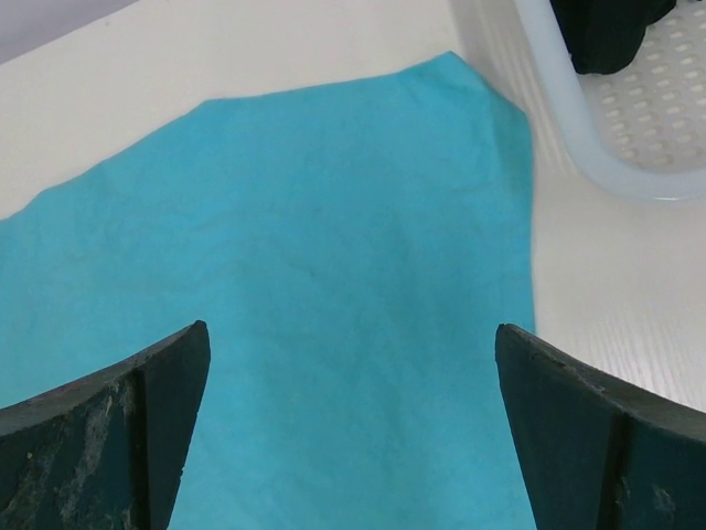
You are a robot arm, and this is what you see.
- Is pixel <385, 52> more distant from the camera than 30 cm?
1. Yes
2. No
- 1
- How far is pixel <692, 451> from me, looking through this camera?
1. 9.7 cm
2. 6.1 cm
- 2
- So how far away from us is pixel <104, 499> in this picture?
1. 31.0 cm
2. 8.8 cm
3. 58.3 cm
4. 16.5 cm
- 2
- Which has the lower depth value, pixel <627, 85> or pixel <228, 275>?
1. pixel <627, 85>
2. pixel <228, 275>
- 1
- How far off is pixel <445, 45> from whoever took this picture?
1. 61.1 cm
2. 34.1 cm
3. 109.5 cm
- 2
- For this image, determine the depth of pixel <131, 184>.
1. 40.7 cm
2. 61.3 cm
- 1
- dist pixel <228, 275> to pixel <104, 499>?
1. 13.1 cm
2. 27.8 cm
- 2
